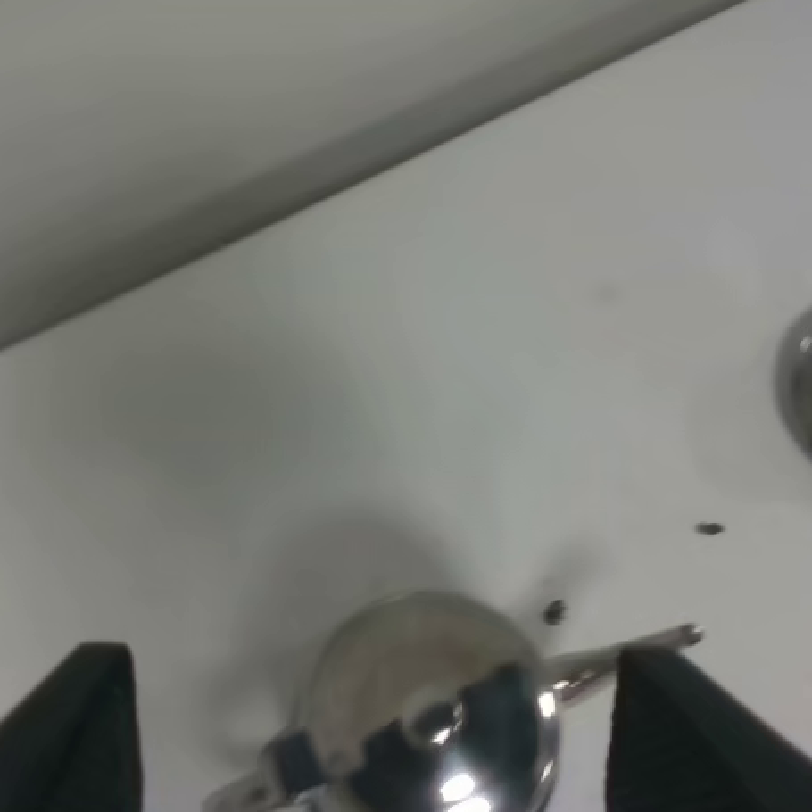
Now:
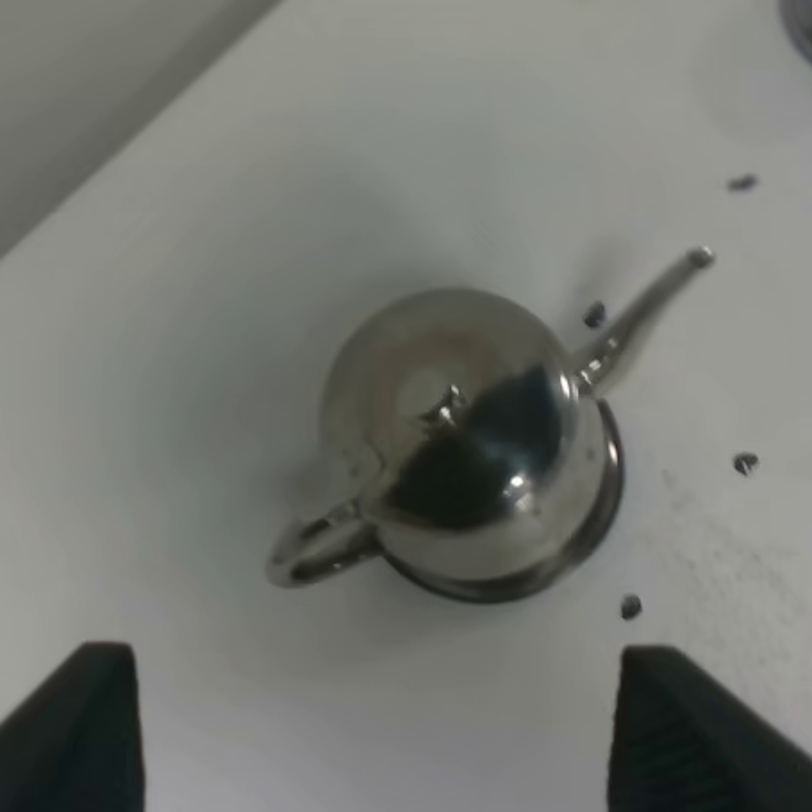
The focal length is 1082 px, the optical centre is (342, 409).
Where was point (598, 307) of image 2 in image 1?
[560, 605]
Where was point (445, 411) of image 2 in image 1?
[443, 733]
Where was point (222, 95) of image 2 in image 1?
[250, 281]
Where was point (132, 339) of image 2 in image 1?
[99, 497]
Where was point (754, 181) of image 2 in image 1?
[721, 529]
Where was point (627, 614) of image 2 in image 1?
out of view
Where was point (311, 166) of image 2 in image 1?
[321, 381]
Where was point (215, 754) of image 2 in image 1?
out of view
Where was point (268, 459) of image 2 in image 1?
[208, 663]
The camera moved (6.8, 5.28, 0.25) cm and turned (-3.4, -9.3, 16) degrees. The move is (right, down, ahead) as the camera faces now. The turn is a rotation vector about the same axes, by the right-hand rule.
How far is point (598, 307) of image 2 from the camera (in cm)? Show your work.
In image 1: (560, 605)
Lens distortion: small
With the camera's turn undone = (560, 605) rotated by (3.4, 9.3, -16) degrees = (786, 453)
Disparity in x = 786 − 598 = 188 px
Pixels from centre = 786 − 342 = 444 px
Depth = (focal length × move right − pixels from centre × move ahead) ÷ disparity = (1082 × 6.8 − 444 × 0.25) ÷ 188 = (7357.6 − 111) ÷ 188 = 7246.6 ÷ 188 = 38.5 cm
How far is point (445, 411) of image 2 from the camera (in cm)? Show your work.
In image 1: (443, 733)
Lens distortion: small
With the camera's turn undone = (443, 733) rotated by (3.4, 9.3, -16) degrees = (699, 609)
Disparity in x = 699 − 445 = 254 px
Pixels from centre = 699 − 342 = 357 px
Depth = (focal length × move right − pixels from centre × move ahead) ÷ disparity = (1082 × 6.8 − 357 × 0.25) ÷ 254 = (7357.6 − 89.25) ÷ 254 = 7268.35 ÷ 254 = 28.6 cm
